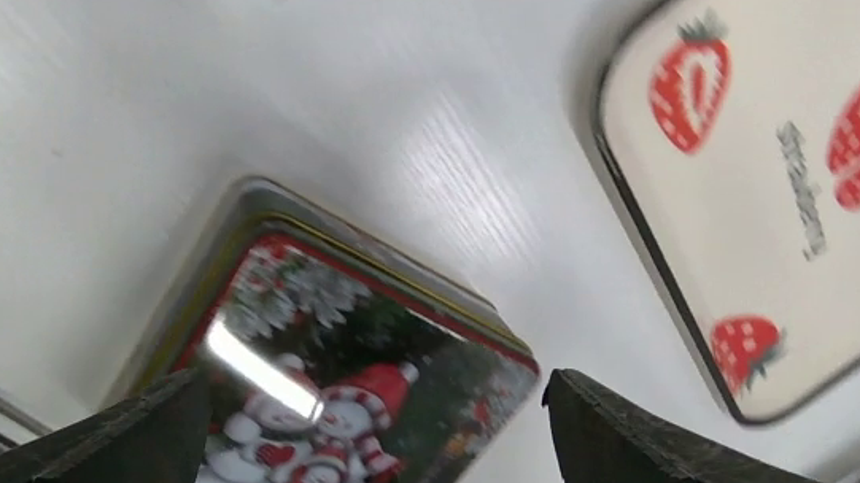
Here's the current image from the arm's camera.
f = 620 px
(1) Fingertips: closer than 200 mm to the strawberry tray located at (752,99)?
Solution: No.
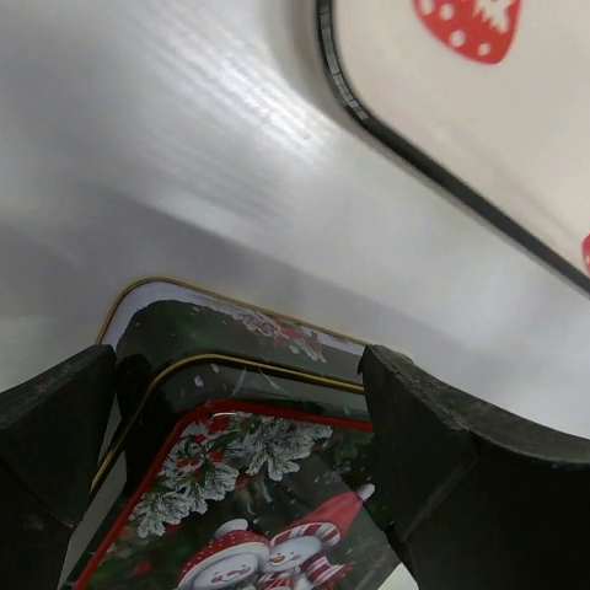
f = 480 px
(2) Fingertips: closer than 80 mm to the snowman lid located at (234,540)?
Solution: Yes.
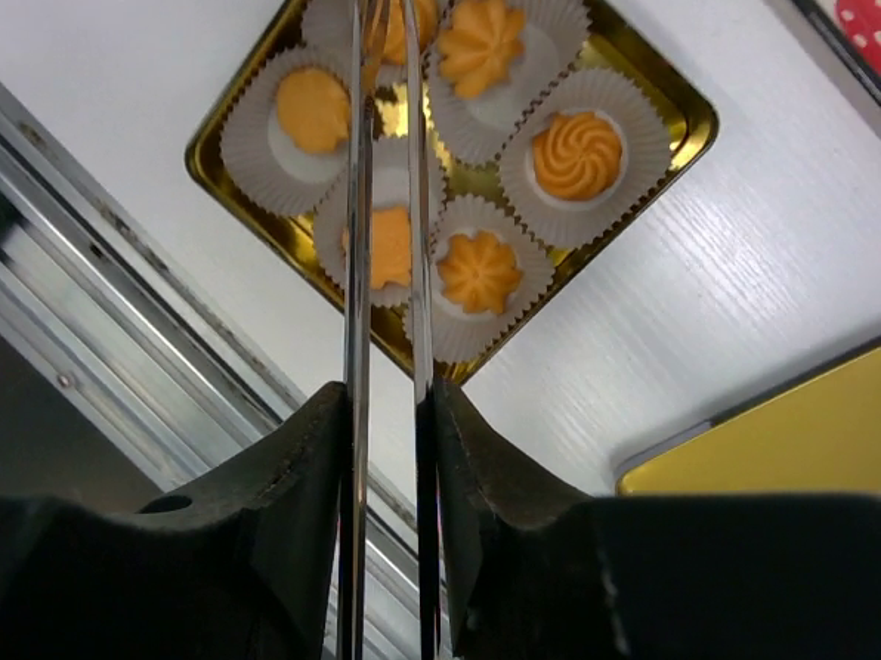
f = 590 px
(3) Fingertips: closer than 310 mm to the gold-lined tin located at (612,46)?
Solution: Yes.
